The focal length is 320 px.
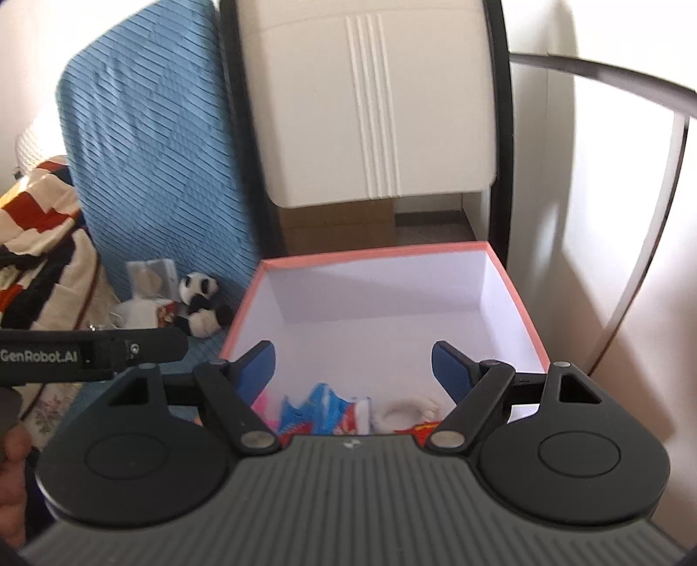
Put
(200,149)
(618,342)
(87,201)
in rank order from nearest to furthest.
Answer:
(618,342)
(200,149)
(87,201)

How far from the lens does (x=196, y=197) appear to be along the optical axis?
0.407 metres

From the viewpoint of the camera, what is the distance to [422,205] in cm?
136.4

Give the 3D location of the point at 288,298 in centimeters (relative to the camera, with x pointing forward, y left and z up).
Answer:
(45.0, 9.5, -4.6)

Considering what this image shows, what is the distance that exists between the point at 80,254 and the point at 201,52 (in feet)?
1.431

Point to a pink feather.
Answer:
[262, 405]

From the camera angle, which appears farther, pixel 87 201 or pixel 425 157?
pixel 87 201

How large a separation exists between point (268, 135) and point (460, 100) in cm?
23.4

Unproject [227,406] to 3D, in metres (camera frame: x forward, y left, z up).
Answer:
(0.065, 0.029, -0.032)

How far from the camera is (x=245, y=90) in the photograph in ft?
1.082

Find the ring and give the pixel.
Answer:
[405, 409]

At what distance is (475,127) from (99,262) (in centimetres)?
66.5

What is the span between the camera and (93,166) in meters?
0.390

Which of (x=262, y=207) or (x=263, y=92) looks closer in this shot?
(x=263, y=92)

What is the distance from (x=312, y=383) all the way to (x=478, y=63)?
1.462 ft

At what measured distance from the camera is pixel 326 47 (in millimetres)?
307

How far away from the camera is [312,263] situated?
0.419 metres

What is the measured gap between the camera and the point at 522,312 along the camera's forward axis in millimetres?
292

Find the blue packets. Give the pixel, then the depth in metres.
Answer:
(323,405), 0.306 metres

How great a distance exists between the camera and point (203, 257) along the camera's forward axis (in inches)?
18.43
